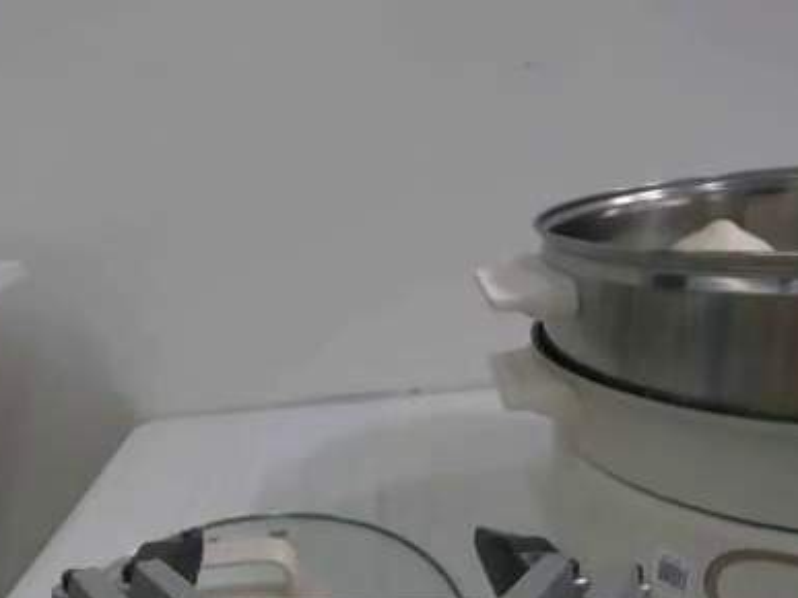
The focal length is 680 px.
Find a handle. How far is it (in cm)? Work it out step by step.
Pixel: (530, 289)
Endpoints: (481, 287), (576, 287)
Span in the image = 576 − 481 = 95 px
Real span ≈ 5.4 cm
Depth = focal length × real span ÷ span in the image = 680 × 5.4 ÷ 95 = 38.7 cm
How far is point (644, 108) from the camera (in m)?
0.638
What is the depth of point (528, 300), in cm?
36.3
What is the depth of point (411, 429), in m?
0.672
